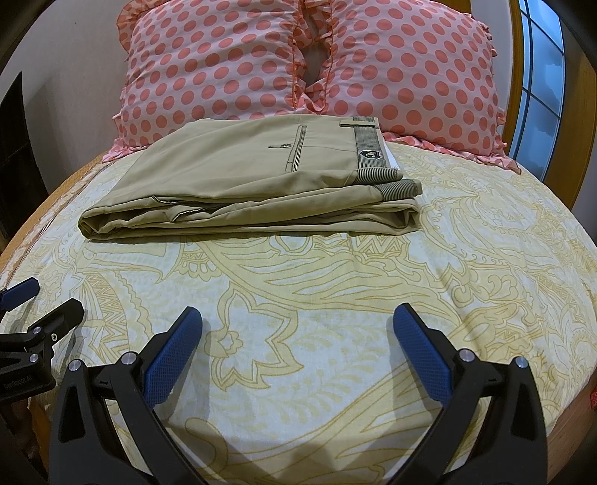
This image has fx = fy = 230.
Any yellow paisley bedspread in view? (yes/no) yes
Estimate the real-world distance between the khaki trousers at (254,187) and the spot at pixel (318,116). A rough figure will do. approx. 20 cm
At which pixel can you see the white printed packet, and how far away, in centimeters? not in frame
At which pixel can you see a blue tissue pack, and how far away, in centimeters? not found
